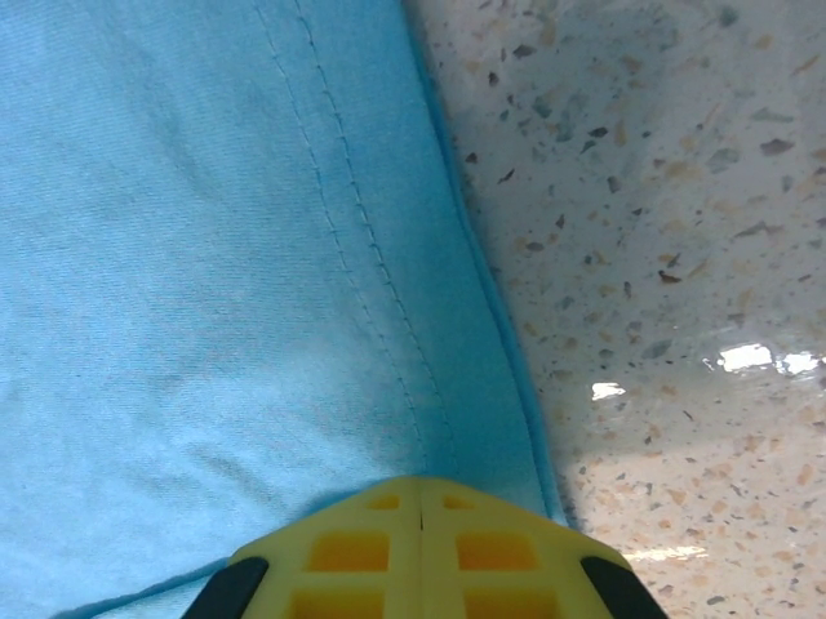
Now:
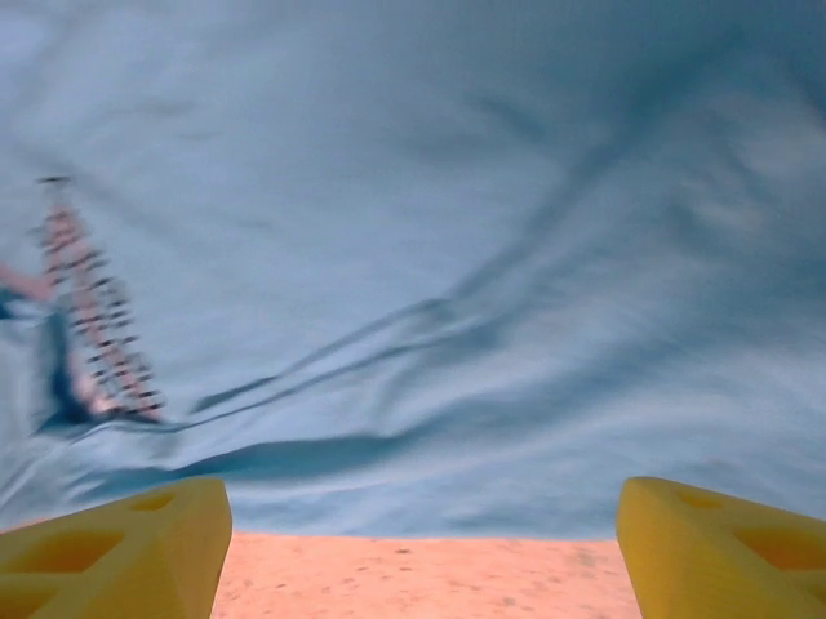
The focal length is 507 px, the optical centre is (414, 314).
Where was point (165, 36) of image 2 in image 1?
out of view
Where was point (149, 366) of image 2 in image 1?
out of view
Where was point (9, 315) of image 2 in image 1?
out of view
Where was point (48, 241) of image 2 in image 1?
out of view
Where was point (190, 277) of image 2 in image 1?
out of view
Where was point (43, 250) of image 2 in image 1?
out of view
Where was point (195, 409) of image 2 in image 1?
out of view
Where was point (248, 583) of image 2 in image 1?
out of view
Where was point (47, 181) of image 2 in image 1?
out of view
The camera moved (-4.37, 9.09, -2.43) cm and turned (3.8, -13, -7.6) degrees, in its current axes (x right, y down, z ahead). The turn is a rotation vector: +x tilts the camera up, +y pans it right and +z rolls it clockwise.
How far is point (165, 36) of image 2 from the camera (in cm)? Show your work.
In image 1: out of view, so can't triangulate
Estimated depth ~ 19.9 cm
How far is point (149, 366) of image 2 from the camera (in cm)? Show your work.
In image 1: out of view, so can't triangulate
Estimated depth ~ 27.2 cm
